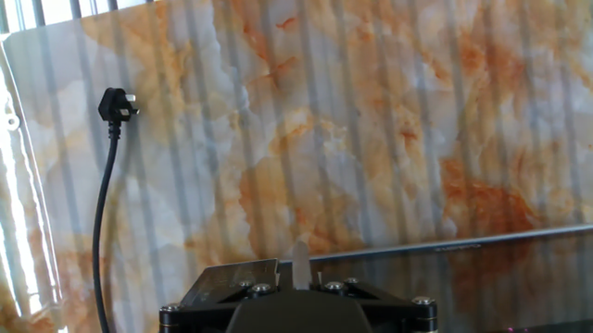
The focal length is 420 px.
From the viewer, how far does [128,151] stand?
1.528ft

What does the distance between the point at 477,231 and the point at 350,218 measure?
0.476ft

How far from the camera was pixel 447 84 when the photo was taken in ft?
1.527

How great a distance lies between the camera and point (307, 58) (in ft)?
1.512

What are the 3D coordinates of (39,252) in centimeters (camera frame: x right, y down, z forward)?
(-29.4, 9.1, 47.2)

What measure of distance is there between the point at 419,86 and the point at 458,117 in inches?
2.19

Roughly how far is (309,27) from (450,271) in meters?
0.317

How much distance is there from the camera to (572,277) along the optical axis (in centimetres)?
48.3

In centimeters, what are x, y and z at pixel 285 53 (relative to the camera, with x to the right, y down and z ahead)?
(-1.6, -13.1, 46.0)

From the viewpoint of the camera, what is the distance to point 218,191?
470mm

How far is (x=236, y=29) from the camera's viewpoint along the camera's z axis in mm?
458

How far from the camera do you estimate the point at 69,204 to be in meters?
0.469

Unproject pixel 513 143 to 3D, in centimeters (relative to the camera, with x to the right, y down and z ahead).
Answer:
(23.9, -3.2, 47.1)

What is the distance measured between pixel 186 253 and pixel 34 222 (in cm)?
17.3

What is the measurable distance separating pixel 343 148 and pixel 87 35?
305mm

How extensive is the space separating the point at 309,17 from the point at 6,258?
0.434m

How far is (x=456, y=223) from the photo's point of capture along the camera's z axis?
47.6 cm

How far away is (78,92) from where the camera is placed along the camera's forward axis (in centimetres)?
46.0

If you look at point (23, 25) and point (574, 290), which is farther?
point (574, 290)
